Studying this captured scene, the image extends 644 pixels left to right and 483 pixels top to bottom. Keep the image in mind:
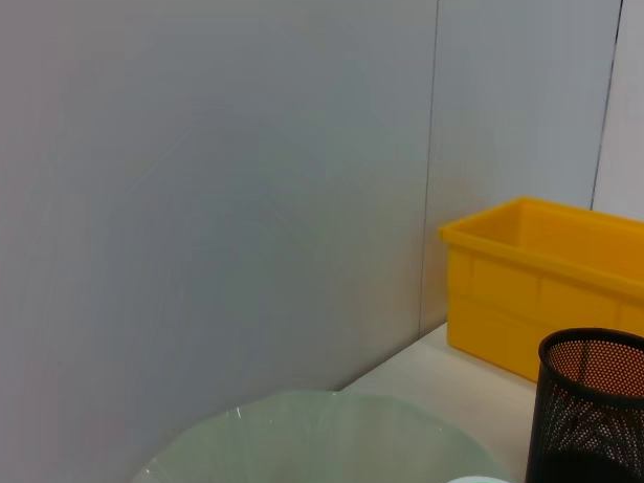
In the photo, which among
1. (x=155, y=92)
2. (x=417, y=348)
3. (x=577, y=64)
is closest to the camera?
(x=155, y=92)

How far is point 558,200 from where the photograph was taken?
810 millimetres

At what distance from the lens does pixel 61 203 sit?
33.1 centimetres

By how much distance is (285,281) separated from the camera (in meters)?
0.470

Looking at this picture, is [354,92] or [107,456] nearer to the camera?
[107,456]

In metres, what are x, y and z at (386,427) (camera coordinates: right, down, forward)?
(0.042, 0.122, 0.418)

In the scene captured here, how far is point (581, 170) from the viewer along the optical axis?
84.5 cm

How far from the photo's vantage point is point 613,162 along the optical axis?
2.842 feet

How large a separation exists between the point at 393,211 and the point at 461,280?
0.089 m

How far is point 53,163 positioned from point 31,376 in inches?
4.49

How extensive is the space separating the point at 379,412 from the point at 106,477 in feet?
0.576

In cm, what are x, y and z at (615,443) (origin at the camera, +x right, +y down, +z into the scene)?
(16.6, 11.5, 36.4)

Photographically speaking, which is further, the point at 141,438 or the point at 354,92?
the point at 354,92

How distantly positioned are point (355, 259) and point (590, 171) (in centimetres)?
49.0

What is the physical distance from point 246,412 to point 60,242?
0.166 meters

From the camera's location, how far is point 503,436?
48.4 centimetres

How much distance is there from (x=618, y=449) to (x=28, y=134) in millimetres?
358

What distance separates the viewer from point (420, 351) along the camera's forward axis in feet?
1.982

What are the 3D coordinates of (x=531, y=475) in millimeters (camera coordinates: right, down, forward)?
(134, 150, 413)

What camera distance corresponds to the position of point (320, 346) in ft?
1.708

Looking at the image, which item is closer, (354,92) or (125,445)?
(125,445)

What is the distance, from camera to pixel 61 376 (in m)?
0.354

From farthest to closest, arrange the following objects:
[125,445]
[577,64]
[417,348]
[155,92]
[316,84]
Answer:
1. [577,64]
2. [417,348]
3. [316,84]
4. [125,445]
5. [155,92]
